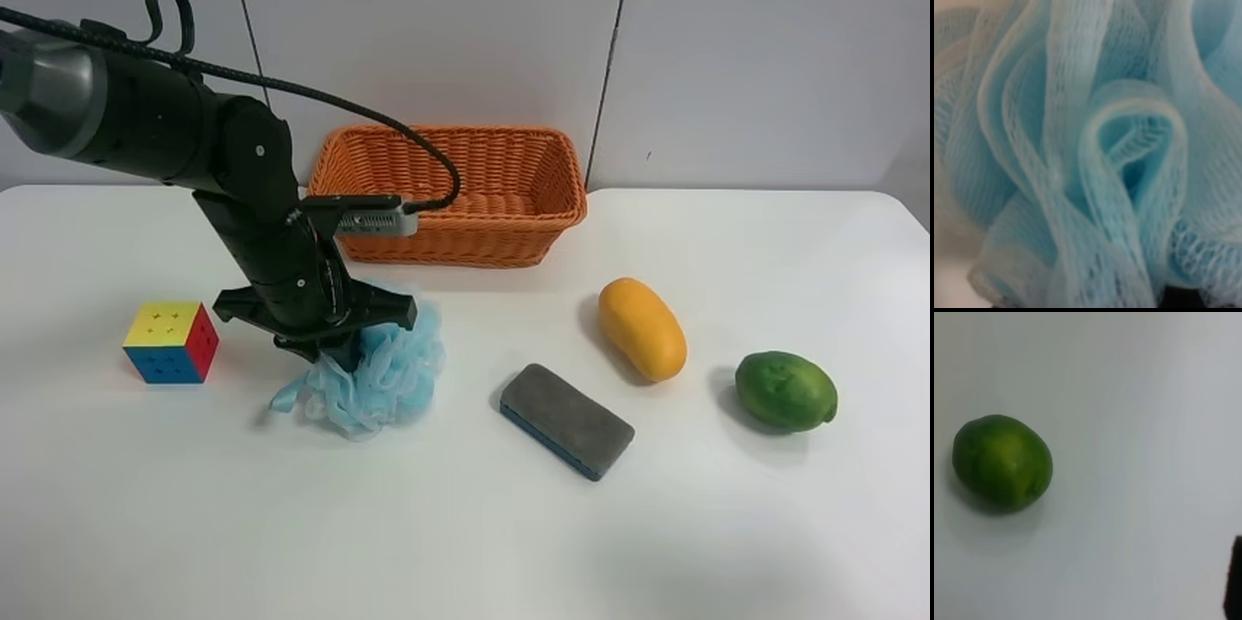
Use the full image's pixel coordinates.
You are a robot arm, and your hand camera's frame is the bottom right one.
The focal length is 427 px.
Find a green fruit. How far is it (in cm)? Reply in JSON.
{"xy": [1002, 463], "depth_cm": 24.2}
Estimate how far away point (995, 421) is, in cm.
25.5
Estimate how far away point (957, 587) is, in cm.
25.3
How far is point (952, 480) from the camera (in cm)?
28.3
